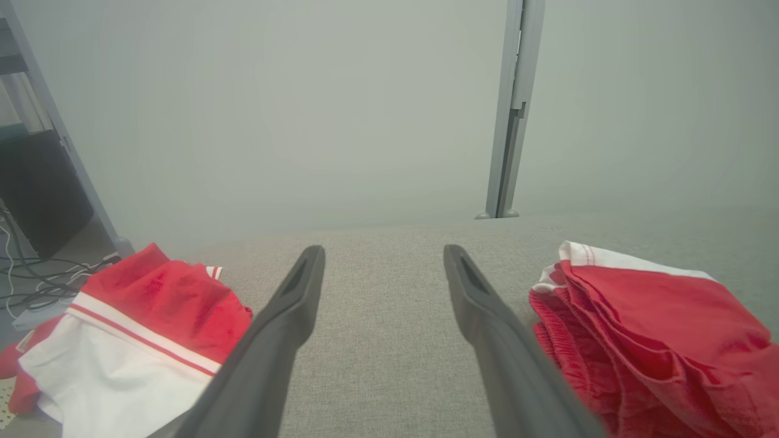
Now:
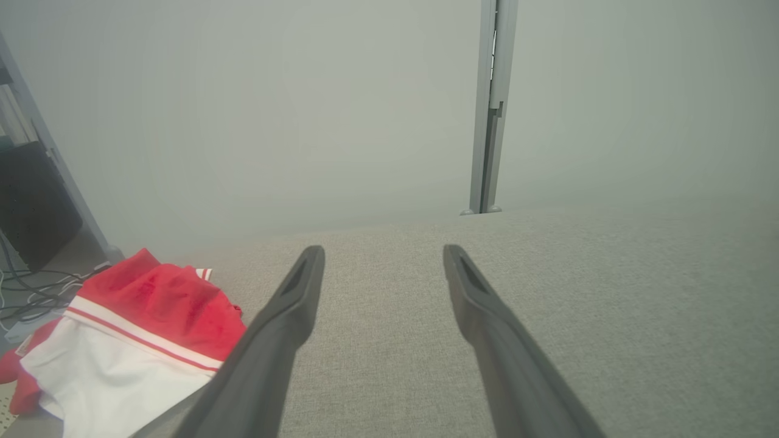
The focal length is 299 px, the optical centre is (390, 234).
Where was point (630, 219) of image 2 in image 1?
[661, 230]
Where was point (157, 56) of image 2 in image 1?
[173, 47]
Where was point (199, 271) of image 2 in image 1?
[210, 269]
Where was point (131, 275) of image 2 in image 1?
[138, 272]
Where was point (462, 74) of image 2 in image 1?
[484, 73]
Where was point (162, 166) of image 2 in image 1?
[174, 159]
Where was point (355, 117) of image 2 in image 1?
[372, 115]
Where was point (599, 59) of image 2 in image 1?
[627, 62]
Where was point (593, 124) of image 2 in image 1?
[618, 129]
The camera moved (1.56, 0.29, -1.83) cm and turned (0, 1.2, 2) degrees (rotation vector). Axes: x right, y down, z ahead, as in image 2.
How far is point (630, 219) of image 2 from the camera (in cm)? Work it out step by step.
In image 1: (661, 230)
Lens distortion: too large to triangulate
Depth ≈ 42.0 cm
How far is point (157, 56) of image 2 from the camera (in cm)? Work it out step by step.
In image 1: (173, 47)
Lens distortion: too large to triangulate
Depth ≈ 56.0 cm
